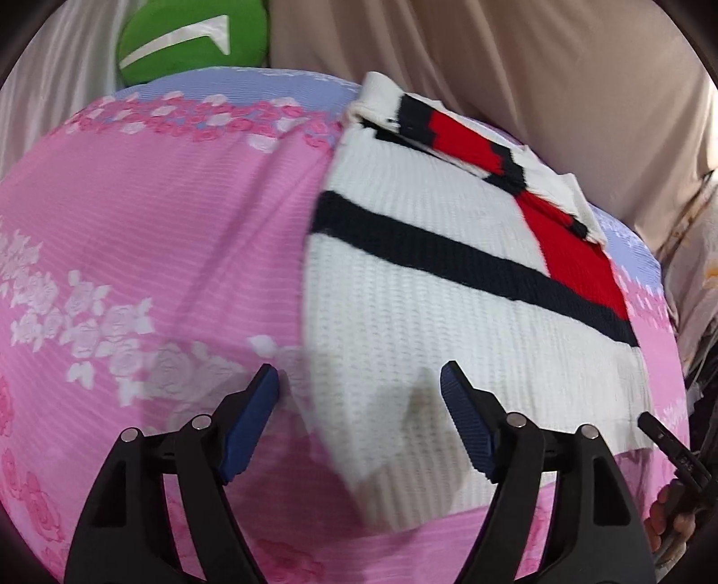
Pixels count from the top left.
Between the spot at column 412, row 278 and the spot at column 348, row 65, the object deeper in the scene is the spot at column 348, row 65.
Measured from the camera, the closer of the spot at column 471, row 173 and the spot at column 392, row 404 is the spot at column 392, row 404.
The spot at column 259, row 354 appears at a camera distance of 12.1 cm.
Measured point to point, the spot at column 348, row 65 and the spot at column 471, row 173 are 39.6 cm apart.
Looking through the camera, the spot at column 321, row 134 is about 24.8 cm away.
In the real scene, the spot at column 259, row 354 and the spot at column 392, row 404 are separated by 6.5 cm, point to point.
The range from the camera to the spot at column 142, row 396 is 9.1 cm.
